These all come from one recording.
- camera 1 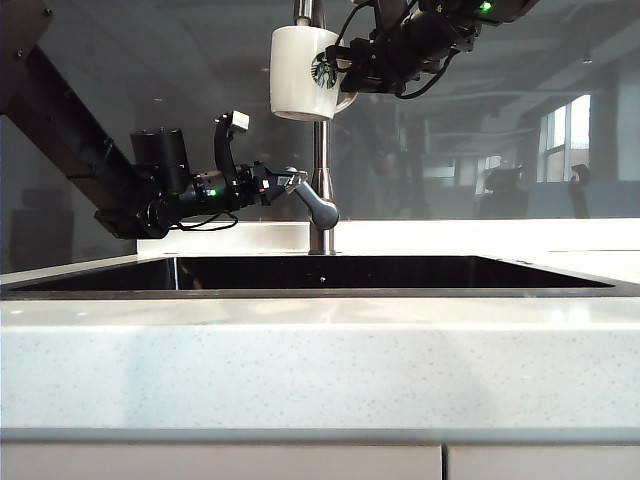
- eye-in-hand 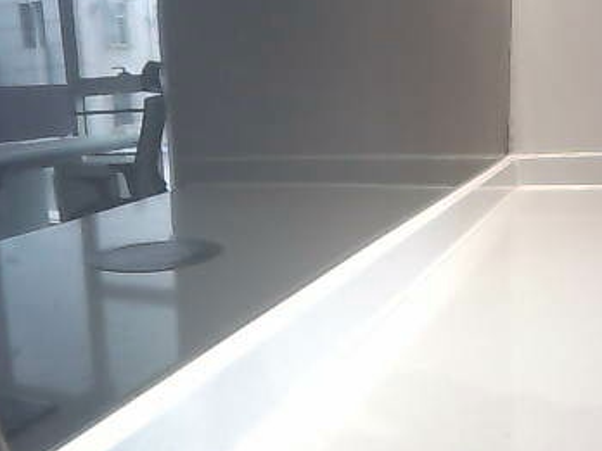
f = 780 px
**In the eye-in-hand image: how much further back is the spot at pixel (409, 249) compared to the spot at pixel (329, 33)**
0.117 m

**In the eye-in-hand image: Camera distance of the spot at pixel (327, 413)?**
0.458 m

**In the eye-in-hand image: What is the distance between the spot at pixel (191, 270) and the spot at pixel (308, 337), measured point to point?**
0.114 m

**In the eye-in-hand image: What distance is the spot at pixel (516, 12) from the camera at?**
1.230 m

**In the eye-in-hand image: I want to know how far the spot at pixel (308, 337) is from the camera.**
0.503 m

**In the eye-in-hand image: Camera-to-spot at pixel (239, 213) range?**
0.476 m

